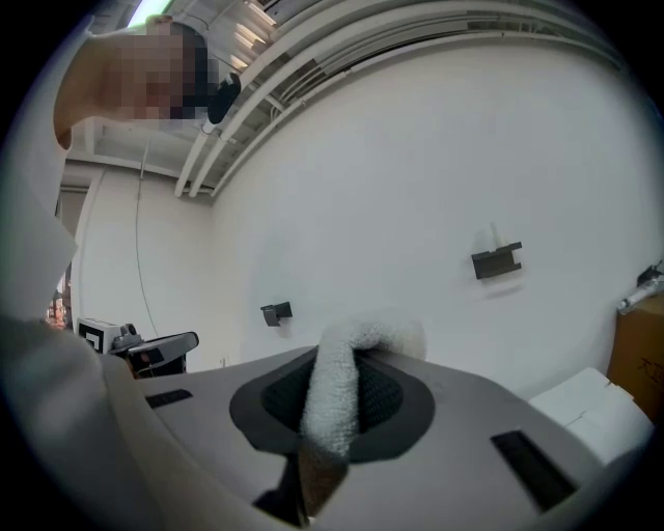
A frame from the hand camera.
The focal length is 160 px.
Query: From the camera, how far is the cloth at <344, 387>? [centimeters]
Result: 7.9cm.
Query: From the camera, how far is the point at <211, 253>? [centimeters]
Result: 178.1cm.
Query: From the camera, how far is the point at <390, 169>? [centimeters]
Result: 69.1cm.
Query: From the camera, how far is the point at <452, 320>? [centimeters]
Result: 55.3cm.
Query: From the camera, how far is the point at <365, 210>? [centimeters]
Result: 76.0cm.
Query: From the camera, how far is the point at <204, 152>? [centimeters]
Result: 141.3cm.
